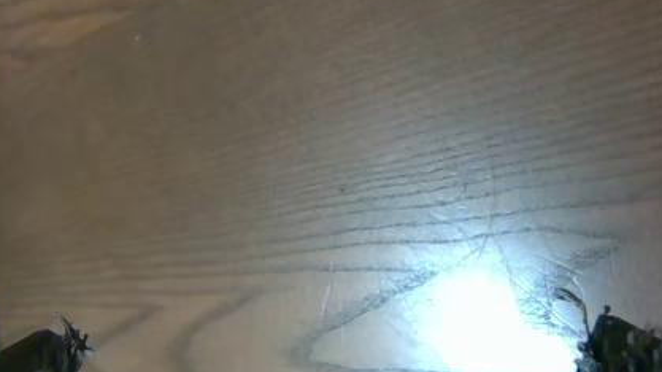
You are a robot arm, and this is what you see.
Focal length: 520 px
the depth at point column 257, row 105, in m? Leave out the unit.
0.277
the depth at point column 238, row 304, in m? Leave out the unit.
0.318
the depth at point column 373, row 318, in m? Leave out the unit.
0.287
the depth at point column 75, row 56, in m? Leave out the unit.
0.311
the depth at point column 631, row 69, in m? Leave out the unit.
0.214
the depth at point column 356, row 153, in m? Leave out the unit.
0.265
